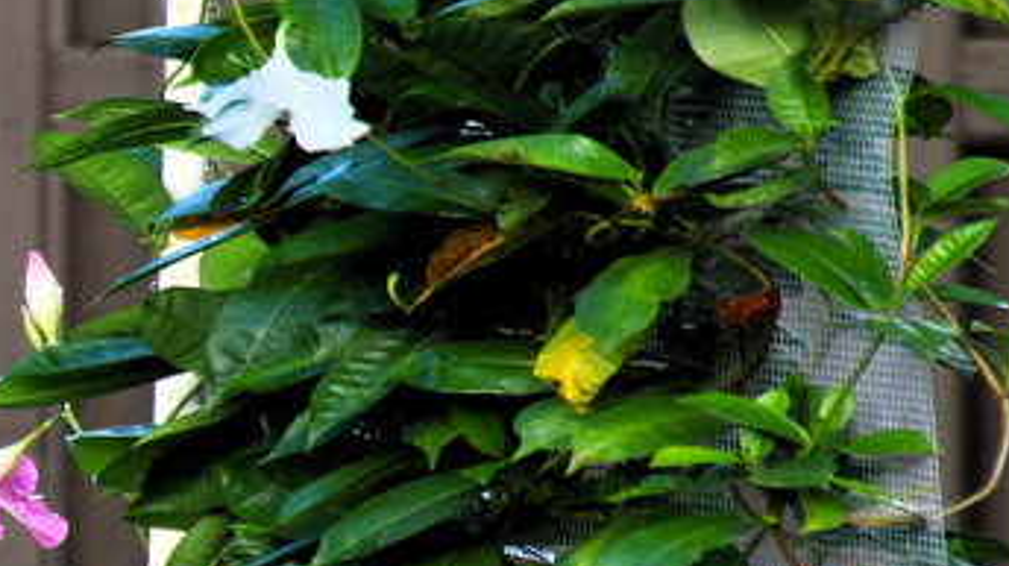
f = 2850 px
1. Checking: how far is the white pvc pipe @ (171, 394) from my camera right now?
A) 136.6cm
B) 294.6cm
A
2. Is the spot at (910, 479) at less than 200cm from the camera?
A) Yes
B) No
A
3. How far from the camera would you say the white flower @ (277, 101) is?
A) 184.5cm
B) 108.2cm
B
4. How far is it from the white pvc pipe @ (171, 394) over to the spot at (878, 382)?
A) 141.6cm
B) 72.1cm
C) 36.7cm
D) 18.7cm
C
